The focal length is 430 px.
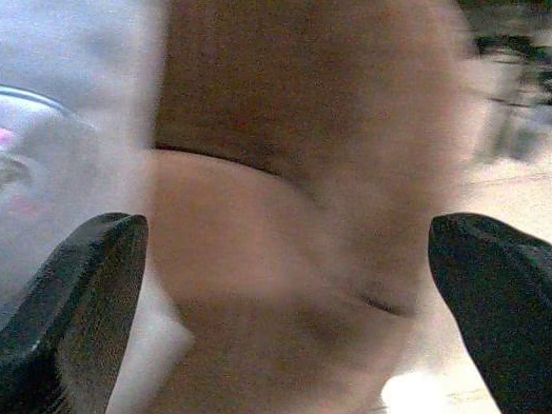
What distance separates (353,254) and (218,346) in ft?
0.66

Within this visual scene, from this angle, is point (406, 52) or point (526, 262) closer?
point (526, 262)

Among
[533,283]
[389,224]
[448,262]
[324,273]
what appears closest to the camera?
[533,283]

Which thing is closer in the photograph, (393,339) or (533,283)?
(533,283)

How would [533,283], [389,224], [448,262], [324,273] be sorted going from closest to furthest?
[533,283] → [448,262] → [389,224] → [324,273]

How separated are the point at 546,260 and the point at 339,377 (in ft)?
1.58

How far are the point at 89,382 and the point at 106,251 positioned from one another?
0.02 meters

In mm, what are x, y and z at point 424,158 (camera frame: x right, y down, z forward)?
(156, -52, 457)

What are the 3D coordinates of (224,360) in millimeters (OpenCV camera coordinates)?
(-61, 181, 507)

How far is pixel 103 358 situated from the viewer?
0.07 metres

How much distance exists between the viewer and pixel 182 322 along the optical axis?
531 millimetres

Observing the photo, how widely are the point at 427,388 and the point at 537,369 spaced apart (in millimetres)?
881

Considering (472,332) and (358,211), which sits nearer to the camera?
(472,332)

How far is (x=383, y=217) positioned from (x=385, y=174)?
1.90 inches

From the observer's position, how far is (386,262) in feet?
1.67

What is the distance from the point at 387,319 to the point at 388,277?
78 mm

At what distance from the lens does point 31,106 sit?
0.16m

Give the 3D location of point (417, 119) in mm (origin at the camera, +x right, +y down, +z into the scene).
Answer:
(152, -95, 464)

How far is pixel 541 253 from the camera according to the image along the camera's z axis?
0.08m

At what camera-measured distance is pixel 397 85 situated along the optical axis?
483 mm

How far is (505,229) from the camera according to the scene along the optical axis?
8.8 cm

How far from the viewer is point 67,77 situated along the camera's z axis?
0.555 feet

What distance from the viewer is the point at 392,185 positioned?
1.543 feet
